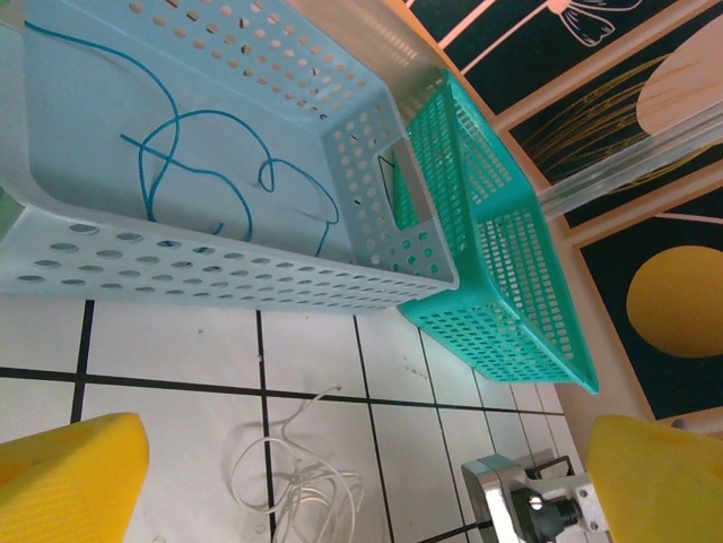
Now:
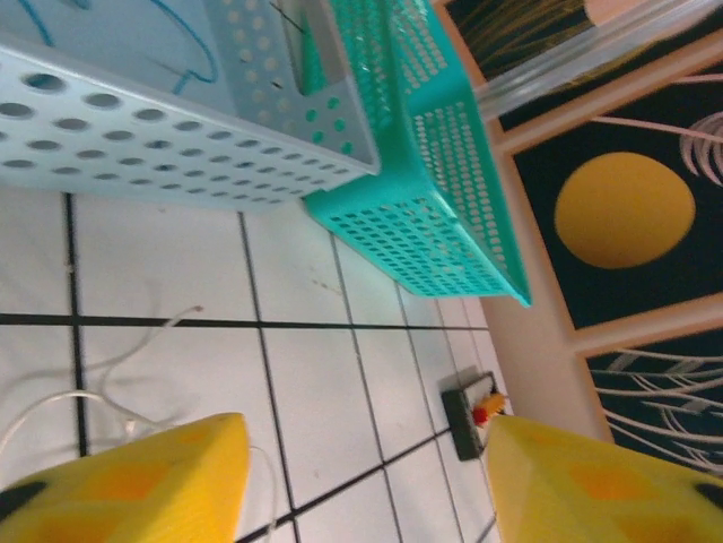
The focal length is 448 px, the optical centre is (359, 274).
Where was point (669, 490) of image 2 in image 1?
on the gripper
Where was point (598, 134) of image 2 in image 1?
[663, 229]
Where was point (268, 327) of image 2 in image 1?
[374, 403]
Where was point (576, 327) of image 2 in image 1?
[657, 416]
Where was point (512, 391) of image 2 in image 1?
hidden
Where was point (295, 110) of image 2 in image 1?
[394, 239]
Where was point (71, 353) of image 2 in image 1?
[262, 414]
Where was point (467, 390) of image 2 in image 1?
[542, 471]
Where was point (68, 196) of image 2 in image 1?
[258, 312]
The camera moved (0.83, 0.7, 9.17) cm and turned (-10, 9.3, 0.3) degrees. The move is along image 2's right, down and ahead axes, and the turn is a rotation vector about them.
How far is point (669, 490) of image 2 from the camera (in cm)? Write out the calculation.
In image 1: it moves with the camera, so can't triangulate
Depth by eye ≈ 6.3 cm
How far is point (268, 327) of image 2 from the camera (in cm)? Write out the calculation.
In image 1: (374, 403)
Lens distortion: small
With the camera's turn undone = (374, 403) rotated by (10, -9.3, -0.3) degrees = (302, 322)
Shift in x = 302 - 268 = 34 px
Pixels from centre = 302 - 359 = -57 px
Depth = (focal length * move right - pixels from centre * move ahead) / shift = (448 * 0.83 - (-57) * 9.17) / 34 = (371.84 - (-522.69)) / 34 = 894.53 / 34 = 26.3 cm
